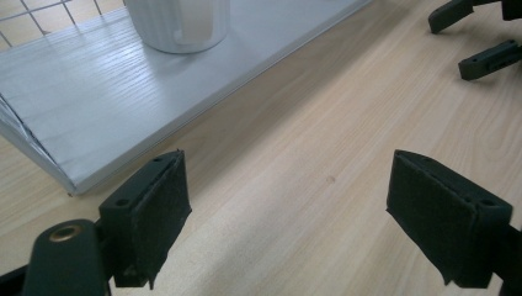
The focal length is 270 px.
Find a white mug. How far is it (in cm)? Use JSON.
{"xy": [195, 33], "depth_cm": 17.8}
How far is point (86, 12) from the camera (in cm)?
26.4
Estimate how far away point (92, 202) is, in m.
0.16
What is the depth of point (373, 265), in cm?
15.1
